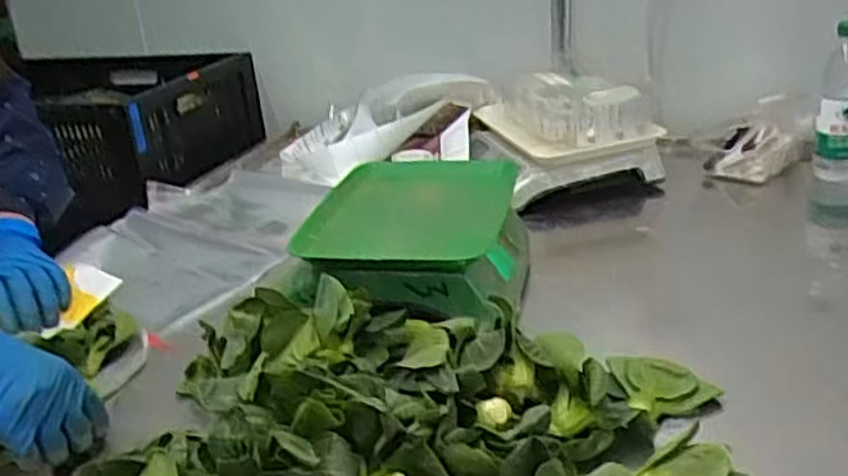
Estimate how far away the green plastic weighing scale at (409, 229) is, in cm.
94.7
